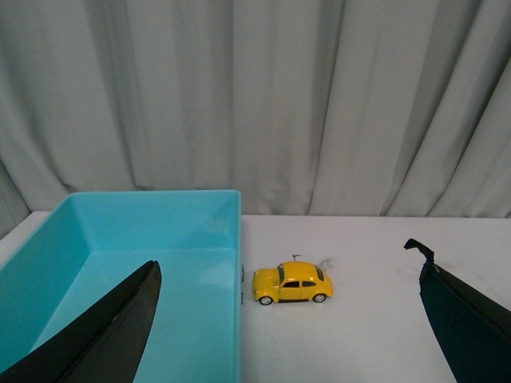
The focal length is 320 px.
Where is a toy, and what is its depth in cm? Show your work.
Location: (297, 279)
Opposite edges: (252, 282), (329, 277)
Span in pixels = sqrt((329 - 252)^2 + (282 - 277)^2) = 77 px
Real span: about 9.9 cm
Distance = focal length * real span / span in pixels = 320 * 9.9 / 77 = 41.1 cm
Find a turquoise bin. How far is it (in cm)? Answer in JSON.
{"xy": [98, 235], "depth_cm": 47.6}
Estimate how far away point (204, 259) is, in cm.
47.3
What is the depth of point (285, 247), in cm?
50.7
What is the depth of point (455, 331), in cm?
8.3
